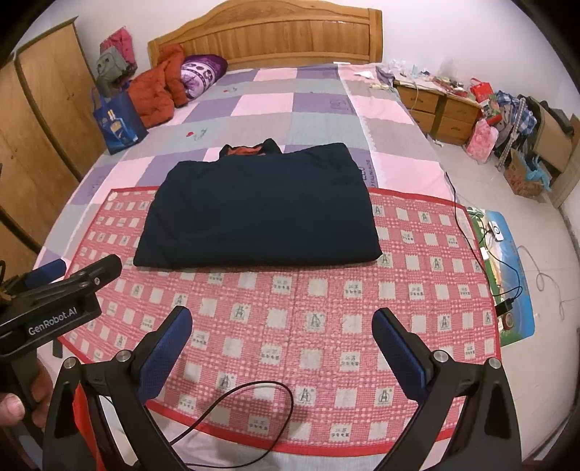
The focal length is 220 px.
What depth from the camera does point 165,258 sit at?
1.662 feet

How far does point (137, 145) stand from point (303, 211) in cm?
112.1

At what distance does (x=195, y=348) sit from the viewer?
408 mm

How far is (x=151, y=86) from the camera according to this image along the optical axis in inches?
38.71

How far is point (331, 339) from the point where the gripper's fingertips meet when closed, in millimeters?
333

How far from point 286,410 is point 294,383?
0.060 metres

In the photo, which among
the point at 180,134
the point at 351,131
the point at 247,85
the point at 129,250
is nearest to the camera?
the point at 129,250

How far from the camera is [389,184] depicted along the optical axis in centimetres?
65.1

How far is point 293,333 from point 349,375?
0.145 metres

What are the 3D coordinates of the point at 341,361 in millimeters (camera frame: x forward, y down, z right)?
(382, 233, 110)

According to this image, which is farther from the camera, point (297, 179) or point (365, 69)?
point (365, 69)

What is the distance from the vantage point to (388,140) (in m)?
0.792

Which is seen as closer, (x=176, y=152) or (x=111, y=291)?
(x=111, y=291)

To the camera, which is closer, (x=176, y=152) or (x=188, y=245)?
(x=188, y=245)

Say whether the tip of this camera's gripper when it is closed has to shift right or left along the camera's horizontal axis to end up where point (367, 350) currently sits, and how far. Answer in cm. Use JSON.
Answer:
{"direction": "right", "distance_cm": 16.5}

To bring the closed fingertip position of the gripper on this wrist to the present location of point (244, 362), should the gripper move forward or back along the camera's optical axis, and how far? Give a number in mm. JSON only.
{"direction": "forward", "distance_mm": 263}

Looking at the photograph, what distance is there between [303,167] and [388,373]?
559mm

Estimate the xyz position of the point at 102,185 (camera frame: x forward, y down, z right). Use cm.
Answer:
(81.6, -29.5, -93.4)

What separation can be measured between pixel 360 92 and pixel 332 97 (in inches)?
9.41

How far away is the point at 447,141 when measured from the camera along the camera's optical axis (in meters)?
1.501

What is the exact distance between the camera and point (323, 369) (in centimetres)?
37.7

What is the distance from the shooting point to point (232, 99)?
1.117 m

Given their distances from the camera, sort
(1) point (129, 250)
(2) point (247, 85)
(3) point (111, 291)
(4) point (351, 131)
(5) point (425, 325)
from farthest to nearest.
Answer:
(2) point (247, 85) → (4) point (351, 131) → (1) point (129, 250) → (3) point (111, 291) → (5) point (425, 325)

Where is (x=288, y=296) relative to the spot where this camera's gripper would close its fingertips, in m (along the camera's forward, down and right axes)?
(0.335, 0.078, 0.005)

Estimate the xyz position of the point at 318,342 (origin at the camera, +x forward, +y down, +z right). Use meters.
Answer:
(0.408, 0.197, 0.065)

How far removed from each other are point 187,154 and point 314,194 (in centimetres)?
62.1

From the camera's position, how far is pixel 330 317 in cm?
43.4
